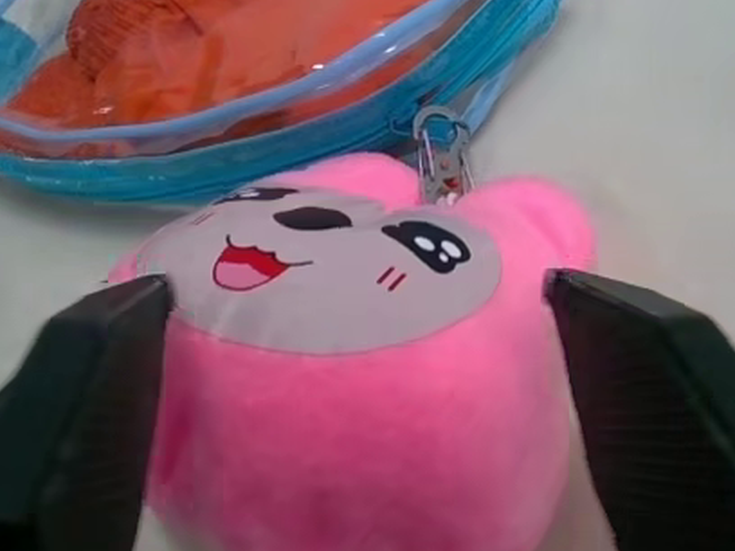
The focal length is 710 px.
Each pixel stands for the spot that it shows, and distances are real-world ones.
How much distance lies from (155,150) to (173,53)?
2.16 inches

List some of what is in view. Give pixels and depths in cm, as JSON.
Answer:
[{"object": "pink plush charm", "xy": [368, 371], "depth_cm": 9.1}, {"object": "small metal clasp", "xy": [442, 153], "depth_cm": 17.7}]

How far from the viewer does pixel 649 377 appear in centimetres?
7.5

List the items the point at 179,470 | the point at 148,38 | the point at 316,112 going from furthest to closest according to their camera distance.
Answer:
1. the point at 148,38
2. the point at 316,112
3. the point at 179,470

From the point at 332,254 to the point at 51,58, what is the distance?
0.779 ft

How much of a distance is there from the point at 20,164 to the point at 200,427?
0.574 feet

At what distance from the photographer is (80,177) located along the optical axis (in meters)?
0.22

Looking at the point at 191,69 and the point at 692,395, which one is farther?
the point at 191,69

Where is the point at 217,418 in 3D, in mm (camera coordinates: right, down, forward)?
(-20, 19, 96)

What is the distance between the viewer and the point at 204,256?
111 mm

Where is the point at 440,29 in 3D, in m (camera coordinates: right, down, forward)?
(0.018, -0.061, 0.175)

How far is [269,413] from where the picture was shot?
0.304 feet

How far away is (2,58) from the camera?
0.970ft

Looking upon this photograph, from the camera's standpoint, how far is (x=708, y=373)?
0.07 m

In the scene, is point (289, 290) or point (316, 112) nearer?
point (289, 290)

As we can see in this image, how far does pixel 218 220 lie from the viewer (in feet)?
0.40

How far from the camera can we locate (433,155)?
178mm

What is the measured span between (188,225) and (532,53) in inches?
4.80
